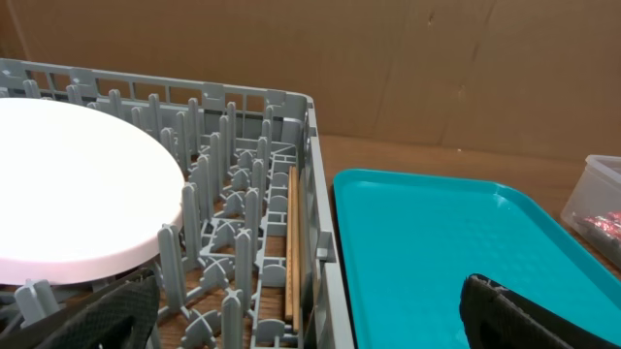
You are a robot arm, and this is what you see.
shallower of pixel (339, 333) and the chopsticks at (289, 243)	pixel (339, 333)
closer to camera (pixel (65, 316) vs pixel (373, 27))	pixel (65, 316)
distance camera to pixel (366, 270)	13 in
distance from camera to pixel (26, 72)	17 in
further back: pixel (306, 258) or pixel (281, 138)	pixel (281, 138)
dist the chopsticks at (289, 243) to pixel (26, 72)	18 in
